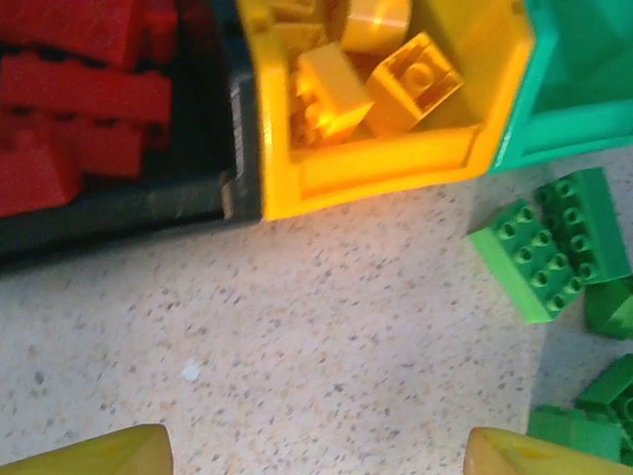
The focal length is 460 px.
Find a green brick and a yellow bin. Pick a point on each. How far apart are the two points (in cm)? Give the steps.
Green brick: at (516, 247), depth ≈ 25.0 cm
Yellow bin: at (484, 36), depth ≈ 20.5 cm
Gap across the image ≈ 9.8 cm
Depth gap = 25.0 − 20.5 = 4.5 cm
Distance = √(gap across the image² + depth gap²) = √(9.8² + 4.5²) = 10.8 cm
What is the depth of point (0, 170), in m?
0.147
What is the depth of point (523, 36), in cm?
19.2
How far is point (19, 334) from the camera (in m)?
0.197
